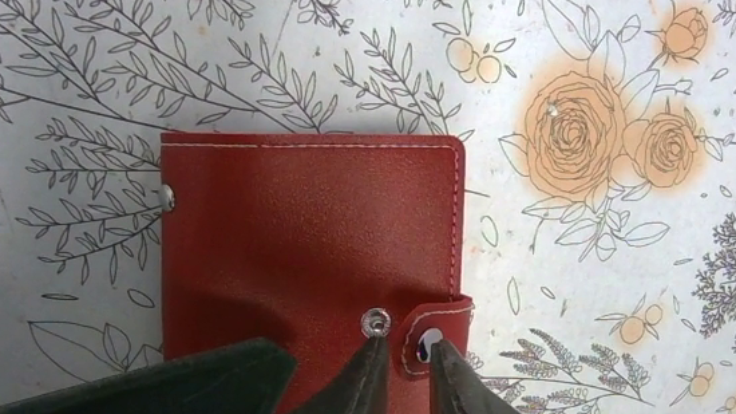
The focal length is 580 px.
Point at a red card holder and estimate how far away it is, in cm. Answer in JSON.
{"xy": [312, 219], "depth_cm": 15.1}
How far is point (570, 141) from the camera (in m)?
0.192
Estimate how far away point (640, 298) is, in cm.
21.7
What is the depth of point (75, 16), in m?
0.135
